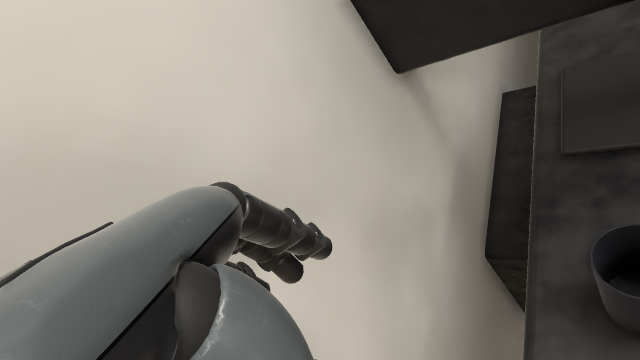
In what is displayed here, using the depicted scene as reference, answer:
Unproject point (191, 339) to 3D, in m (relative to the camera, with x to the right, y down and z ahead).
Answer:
(-0.027, 0.034, 0.076)

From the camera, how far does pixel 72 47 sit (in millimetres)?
229

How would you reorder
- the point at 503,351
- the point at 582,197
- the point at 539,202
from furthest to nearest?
the point at 503,351 > the point at 539,202 > the point at 582,197

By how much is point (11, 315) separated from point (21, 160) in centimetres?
19.8

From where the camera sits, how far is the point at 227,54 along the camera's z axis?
31.9 cm

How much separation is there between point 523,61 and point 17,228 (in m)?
1.489

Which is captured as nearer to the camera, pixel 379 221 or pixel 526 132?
pixel 379 221

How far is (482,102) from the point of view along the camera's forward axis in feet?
2.879

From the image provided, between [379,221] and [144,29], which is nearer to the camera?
[144,29]

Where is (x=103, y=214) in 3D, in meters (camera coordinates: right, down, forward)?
(-0.142, 0.023, 0.234)

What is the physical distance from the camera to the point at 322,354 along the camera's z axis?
1.239 ft

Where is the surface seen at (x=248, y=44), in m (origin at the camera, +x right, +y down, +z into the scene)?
(-0.068, -0.128, 0.339)

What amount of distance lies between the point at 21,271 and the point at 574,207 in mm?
541

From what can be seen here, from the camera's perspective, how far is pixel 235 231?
114mm

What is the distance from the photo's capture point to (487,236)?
0.810m

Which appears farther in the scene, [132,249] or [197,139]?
[197,139]

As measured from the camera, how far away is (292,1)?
1.280 ft

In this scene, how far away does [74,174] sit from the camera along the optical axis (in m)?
0.224

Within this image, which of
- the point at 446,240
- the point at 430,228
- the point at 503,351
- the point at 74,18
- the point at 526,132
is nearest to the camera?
the point at 74,18

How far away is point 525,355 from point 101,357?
0.465 m

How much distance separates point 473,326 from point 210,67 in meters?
0.683

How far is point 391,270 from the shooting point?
495mm

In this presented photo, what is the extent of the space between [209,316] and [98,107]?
0.215 metres
